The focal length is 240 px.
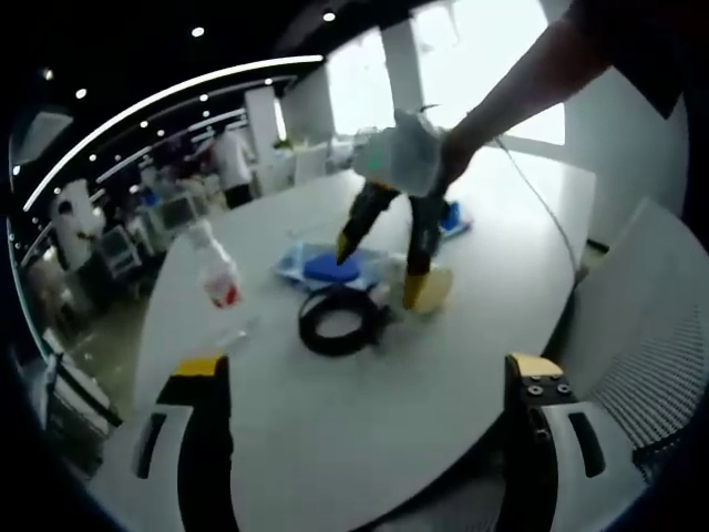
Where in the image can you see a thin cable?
(548,211)

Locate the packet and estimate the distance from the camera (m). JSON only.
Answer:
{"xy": [321, 266], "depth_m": 0.413}

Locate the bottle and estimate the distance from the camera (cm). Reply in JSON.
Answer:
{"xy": [216, 272], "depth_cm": 25.5}

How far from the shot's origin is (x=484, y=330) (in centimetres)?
26.3

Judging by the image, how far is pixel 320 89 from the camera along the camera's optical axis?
12.654ft

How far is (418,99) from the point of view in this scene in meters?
2.468

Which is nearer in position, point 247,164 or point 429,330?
point 429,330

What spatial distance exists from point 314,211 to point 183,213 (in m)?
1.826

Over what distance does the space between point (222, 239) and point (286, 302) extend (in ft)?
1.483

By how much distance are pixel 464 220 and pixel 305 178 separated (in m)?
1.454

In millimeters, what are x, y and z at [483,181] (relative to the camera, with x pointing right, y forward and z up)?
(461, 798, 309)

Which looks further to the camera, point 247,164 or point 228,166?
point 247,164

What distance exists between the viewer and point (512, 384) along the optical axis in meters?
0.081

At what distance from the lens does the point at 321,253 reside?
0.456 meters

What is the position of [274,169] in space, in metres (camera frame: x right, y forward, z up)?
(-1.212, 2.832, 1.228)

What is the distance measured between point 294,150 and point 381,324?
3.516 metres

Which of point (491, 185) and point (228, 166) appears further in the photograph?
point (228, 166)

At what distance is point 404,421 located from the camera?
0.188 m

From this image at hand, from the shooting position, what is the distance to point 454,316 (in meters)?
0.295

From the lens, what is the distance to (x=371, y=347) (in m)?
0.274
